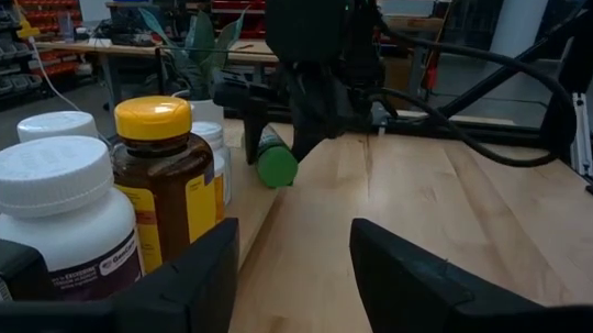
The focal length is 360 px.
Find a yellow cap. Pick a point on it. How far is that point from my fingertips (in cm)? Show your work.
Where the fingertips would meet: pixel (302, 237), depth ~ 11.0 cm
Yellow cap: pixel (153, 118), depth ~ 20.7 cm
Forward = object depth - fingertip depth = 20.7 - 11.0 = 9.7 cm
Right of the fingertips ~ -7.8 cm
Down from the fingertips ~ -5.3 cm
Total distance = sqrt(forward**2 + right**2 + down**2) = sqrt(9.7**2 + (-7.8)**2 + (-5.3)**2) = 13.5 cm
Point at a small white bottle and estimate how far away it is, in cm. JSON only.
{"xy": [67, 214], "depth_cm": 15.8}
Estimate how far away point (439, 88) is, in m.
3.900
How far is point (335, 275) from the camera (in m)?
0.351
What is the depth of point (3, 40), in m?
3.868
